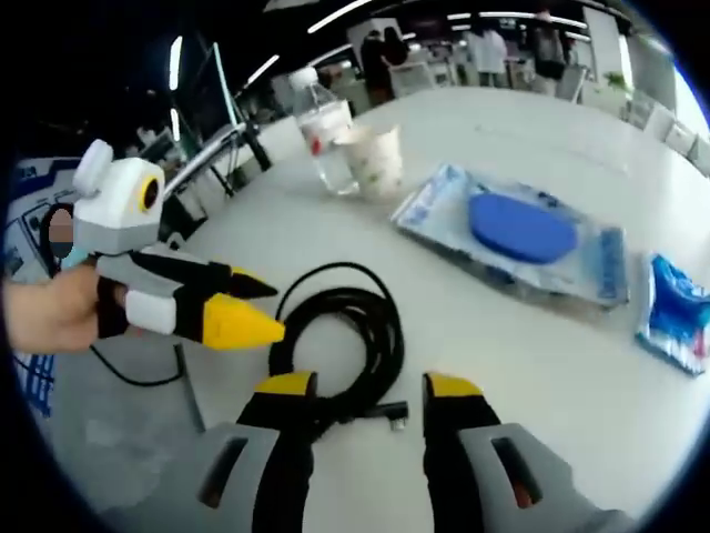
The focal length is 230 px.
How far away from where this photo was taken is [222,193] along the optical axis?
138.8cm

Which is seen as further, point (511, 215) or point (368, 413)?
point (511, 215)

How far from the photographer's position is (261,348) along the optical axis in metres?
0.183

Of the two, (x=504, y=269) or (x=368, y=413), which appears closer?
(x=368, y=413)

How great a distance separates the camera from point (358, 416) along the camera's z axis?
0.123 m

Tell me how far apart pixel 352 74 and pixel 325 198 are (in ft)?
14.279

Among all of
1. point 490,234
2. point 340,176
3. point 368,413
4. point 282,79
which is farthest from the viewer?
point 282,79

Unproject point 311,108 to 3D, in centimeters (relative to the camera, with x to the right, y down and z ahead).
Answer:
(-6.3, -18.7, 21.7)

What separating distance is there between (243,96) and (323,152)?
475.9cm

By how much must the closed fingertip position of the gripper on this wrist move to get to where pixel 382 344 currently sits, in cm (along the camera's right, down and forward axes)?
(-0.1, -0.7, 2.0)

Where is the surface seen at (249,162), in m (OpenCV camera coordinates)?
(-1.001, -0.925, 1.674)

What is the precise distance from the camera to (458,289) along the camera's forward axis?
0.534 ft

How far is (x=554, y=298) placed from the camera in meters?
0.129

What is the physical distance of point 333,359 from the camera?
158 millimetres

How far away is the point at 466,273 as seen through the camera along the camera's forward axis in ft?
0.553

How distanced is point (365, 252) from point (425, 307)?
8.3cm

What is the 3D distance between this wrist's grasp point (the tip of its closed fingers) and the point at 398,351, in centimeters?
1.5

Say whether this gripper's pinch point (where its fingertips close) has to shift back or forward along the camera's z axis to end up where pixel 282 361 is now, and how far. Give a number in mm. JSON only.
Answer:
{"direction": "forward", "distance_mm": 33}

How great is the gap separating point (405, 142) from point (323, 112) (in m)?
0.203

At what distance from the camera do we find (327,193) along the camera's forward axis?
0.325m

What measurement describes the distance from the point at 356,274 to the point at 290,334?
76 mm

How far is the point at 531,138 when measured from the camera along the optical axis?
0.934 feet

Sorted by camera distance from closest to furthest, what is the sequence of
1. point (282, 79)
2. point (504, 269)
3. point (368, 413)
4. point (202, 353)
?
point (368, 413), point (504, 269), point (202, 353), point (282, 79)

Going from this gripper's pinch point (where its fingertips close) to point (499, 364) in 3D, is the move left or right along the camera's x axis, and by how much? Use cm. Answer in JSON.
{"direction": "right", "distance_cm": 7.0}

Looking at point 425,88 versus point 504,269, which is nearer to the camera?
point 504,269

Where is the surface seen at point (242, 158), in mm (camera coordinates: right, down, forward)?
(-1009, -918, 1562)

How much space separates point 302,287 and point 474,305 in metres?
0.151
